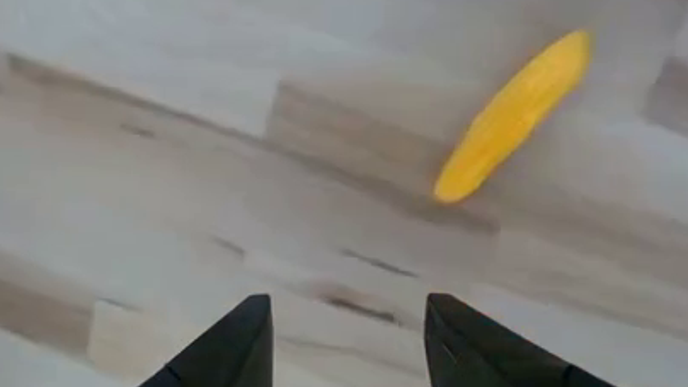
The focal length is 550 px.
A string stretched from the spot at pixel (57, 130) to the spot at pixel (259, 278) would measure 4.2 inches.
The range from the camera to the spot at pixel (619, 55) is 7.2 inches.
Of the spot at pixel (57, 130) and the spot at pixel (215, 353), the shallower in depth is the spot at pixel (215, 353).
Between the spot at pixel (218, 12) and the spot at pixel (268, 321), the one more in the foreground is the spot at pixel (268, 321).
